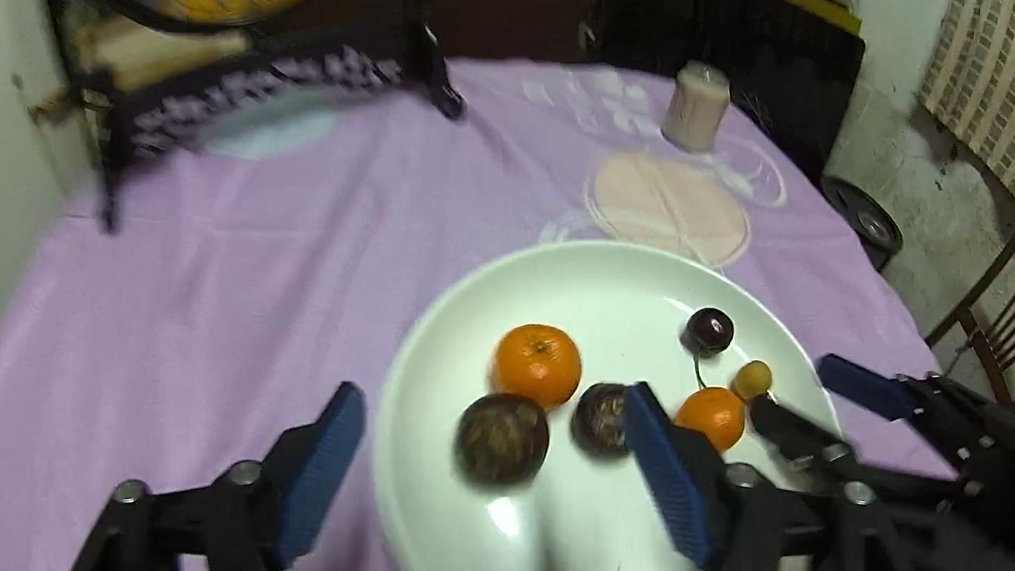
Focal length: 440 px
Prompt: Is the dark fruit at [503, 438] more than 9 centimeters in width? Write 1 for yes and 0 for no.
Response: 0

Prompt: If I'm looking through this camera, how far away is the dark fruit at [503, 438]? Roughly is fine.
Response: Depth: 18 centimeters.

